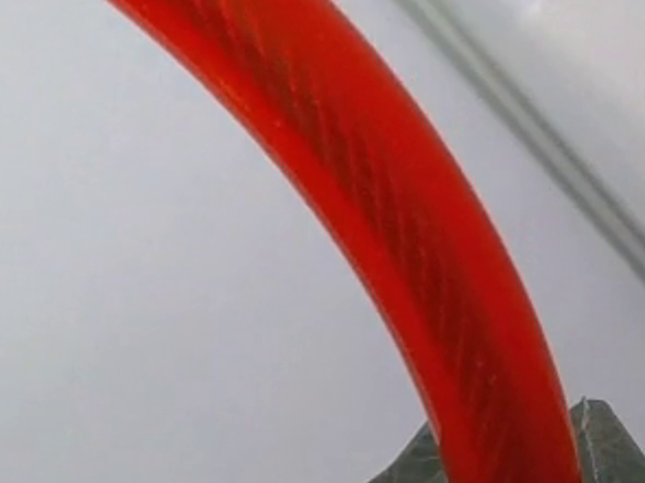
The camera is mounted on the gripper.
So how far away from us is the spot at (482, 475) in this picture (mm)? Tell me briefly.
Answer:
Looking through the camera, the spot at (482, 475) is about 92mm away.
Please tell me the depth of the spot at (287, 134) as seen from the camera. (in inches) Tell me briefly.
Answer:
The estimated depth of the spot at (287, 134) from the camera is 3.6in.
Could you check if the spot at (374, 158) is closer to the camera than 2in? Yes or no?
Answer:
no
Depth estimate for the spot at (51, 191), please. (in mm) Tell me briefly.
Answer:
The spot at (51, 191) has a depth from the camera of 780mm.
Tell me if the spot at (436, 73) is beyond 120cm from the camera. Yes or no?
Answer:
no
